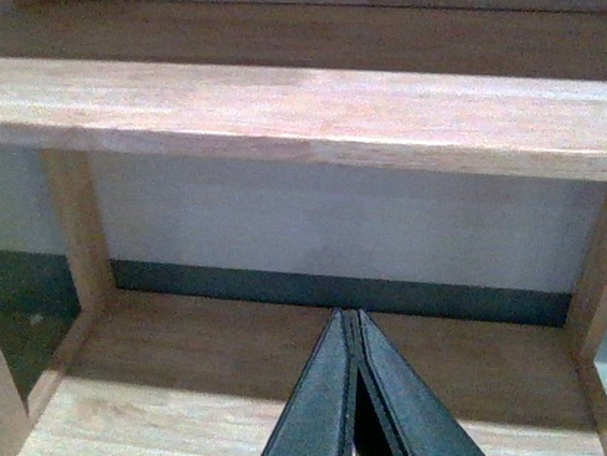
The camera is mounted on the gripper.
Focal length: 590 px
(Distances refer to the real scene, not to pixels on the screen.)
What's the distance between the point at 199,28 and the point at 21,455?
approx. 19.0 in

For the log: distance between the point at 522,46 and the point at 124,430?
approx. 21.9 in

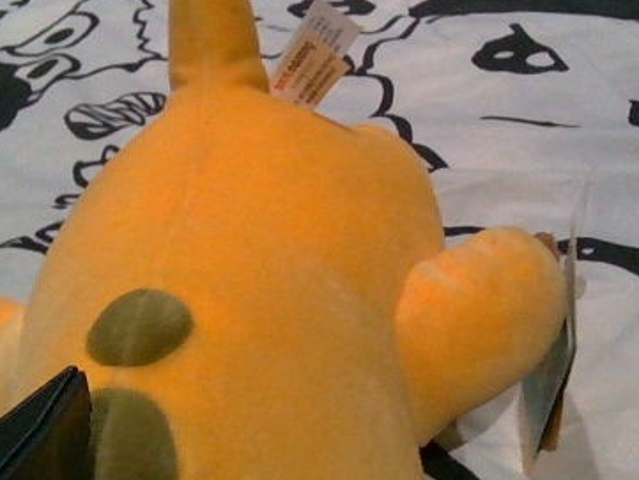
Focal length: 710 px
What's the distance between the point at 100,340 and the point at 446,438?
approx. 6.3 in

For the log: distance between the point at 114,85 and the point at 232,222?
approx. 18.4 in

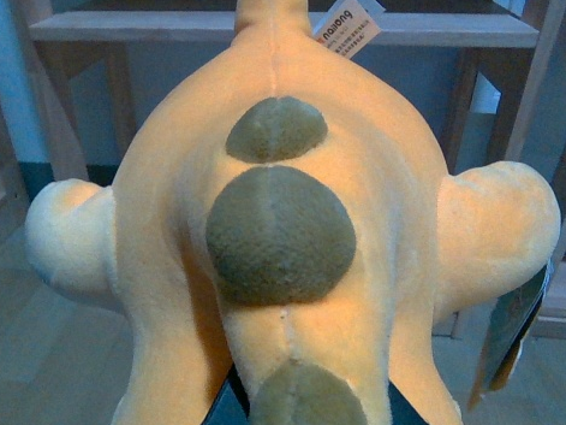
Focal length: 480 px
What's the distance between the point at 297,177 and the point at 204,172?
approx. 0.8 in

For the log: distance between the point at 365,402 and the point at 385,412?
approx. 0.2 in

